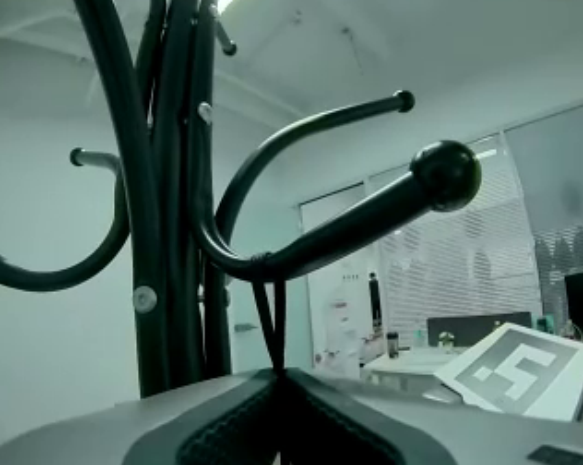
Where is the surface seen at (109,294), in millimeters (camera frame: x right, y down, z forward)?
(-1445, 496, 1937)

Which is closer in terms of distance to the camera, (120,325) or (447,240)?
(120,325)

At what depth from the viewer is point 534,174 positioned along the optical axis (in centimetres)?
179.7

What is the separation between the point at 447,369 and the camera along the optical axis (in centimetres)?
15.5

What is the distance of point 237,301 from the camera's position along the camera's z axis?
2825 millimetres

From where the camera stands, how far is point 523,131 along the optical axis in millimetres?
1849

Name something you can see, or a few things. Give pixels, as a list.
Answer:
- thin strap (273, 358)

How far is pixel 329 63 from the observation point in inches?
115.25

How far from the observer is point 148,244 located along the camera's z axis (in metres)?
0.117

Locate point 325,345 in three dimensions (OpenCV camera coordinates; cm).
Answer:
(41.8, 136.7, 320.1)

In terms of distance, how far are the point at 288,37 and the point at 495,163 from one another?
2.283 m

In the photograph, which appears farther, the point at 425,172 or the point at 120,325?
the point at 120,325

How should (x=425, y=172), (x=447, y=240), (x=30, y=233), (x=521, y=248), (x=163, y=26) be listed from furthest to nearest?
(x=447, y=240) → (x=521, y=248) → (x=30, y=233) → (x=163, y=26) → (x=425, y=172)

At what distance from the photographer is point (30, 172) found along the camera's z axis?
1.633 meters

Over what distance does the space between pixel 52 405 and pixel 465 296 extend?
3366 millimetres

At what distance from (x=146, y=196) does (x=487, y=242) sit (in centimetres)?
255.4

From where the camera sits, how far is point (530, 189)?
5.956 feet

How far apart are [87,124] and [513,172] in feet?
11.868
